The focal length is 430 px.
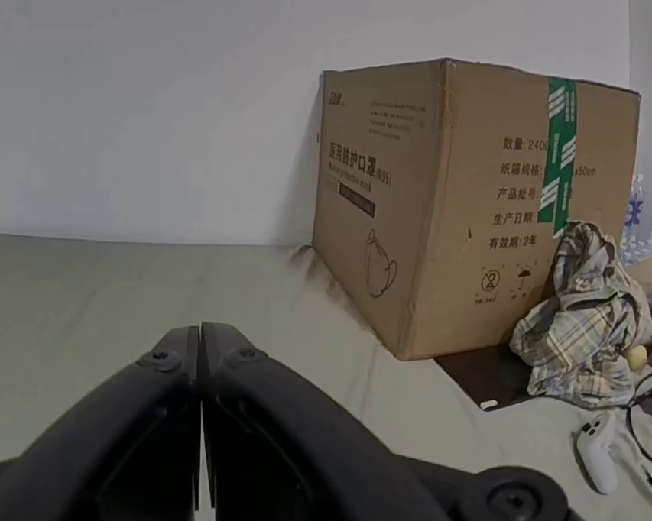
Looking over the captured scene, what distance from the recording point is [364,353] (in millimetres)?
768

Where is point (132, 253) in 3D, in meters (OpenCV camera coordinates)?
(-0.481, -0.004, 1.026)

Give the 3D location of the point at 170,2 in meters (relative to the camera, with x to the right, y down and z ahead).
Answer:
(-0.379, -0.651, 0.912)

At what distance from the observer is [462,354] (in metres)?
0.78

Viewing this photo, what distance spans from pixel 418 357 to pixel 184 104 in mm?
820

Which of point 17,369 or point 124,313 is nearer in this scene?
point 17,369

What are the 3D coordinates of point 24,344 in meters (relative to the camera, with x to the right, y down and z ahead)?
(-0.466, 0.165, 0.587)

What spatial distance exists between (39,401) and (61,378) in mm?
61

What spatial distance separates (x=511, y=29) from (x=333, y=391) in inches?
49.28

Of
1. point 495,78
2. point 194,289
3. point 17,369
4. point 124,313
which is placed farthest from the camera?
point 194,289

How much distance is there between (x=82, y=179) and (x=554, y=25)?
64.52 inches

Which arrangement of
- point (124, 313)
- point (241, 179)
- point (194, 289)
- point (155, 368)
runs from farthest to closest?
1. point (241, 179)
2. point (194, 289)
3. point (124, 313)
4. point (155, 368)

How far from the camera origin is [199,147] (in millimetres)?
1083

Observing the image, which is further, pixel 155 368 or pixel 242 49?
pixel 242 49

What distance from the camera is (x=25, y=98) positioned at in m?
0.88

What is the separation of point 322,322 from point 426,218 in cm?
29.4

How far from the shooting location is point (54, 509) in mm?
49

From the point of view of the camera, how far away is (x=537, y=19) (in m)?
1.27

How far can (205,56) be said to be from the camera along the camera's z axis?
3.267 feet

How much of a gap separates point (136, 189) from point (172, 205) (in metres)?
0.11

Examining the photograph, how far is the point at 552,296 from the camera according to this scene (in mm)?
797

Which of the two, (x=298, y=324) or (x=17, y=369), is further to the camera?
(x=298, y=324)

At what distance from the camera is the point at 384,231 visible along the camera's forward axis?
824 mm
